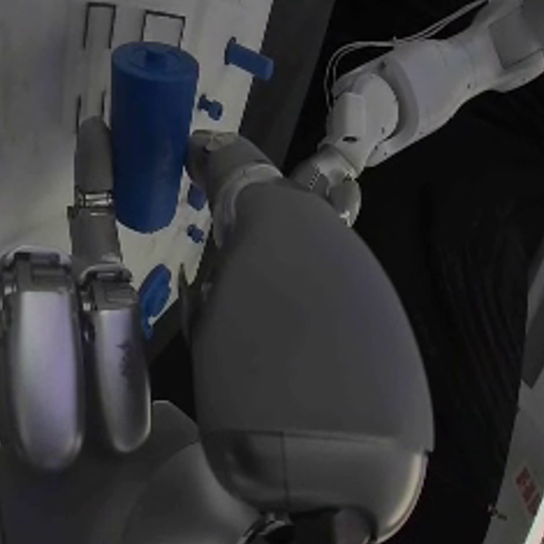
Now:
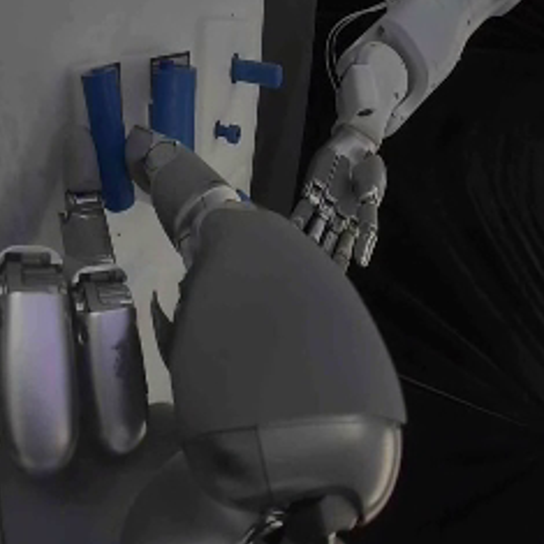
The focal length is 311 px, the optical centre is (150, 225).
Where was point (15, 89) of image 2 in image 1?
[17, 2]
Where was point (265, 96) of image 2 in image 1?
[255, 86]
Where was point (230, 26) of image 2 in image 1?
[234, 10]
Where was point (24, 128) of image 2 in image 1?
[19, 40]
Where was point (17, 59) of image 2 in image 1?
out of view
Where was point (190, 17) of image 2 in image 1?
out of view
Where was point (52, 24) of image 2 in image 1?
out of view
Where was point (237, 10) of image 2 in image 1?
out of view
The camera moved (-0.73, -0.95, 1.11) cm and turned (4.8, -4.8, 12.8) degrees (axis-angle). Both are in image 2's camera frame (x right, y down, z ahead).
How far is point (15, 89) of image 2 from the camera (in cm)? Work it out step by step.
Same point in image 1: (17, 2)
Lens distortion: too large to triangulate
Estimated depth ~ 11.1 cm
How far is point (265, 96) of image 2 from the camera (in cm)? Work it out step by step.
Same point in image 1: (255, 86)
Lens distortion: too large to triangulate
Estimated depth ~ 37.6 cm
